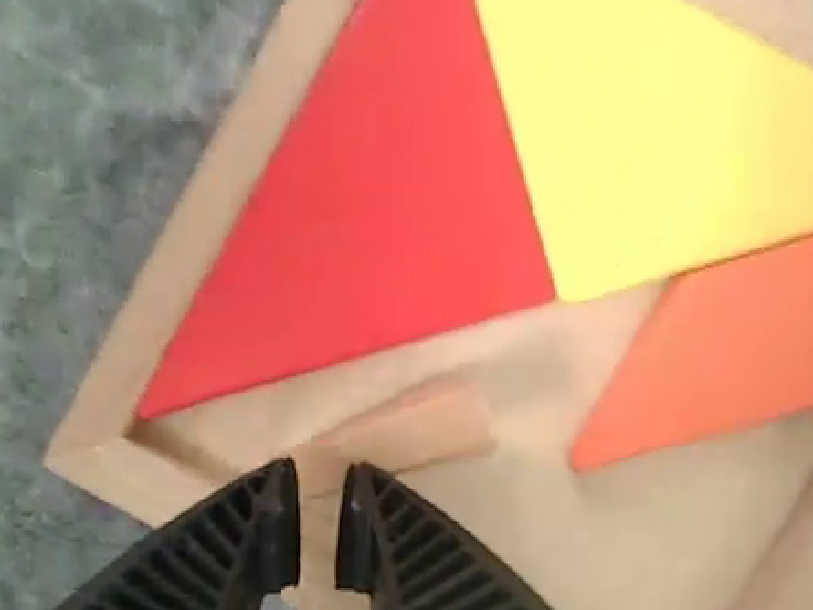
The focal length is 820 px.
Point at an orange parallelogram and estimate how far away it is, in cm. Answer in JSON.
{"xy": [784, 329], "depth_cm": 12.8}
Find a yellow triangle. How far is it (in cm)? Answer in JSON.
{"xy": [682, 147], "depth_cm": 12.7}
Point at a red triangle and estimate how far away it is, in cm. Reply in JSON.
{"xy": [386, 232], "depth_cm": 12.9}
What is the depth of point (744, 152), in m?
0.127
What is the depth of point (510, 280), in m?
0.128
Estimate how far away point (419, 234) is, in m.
0.129
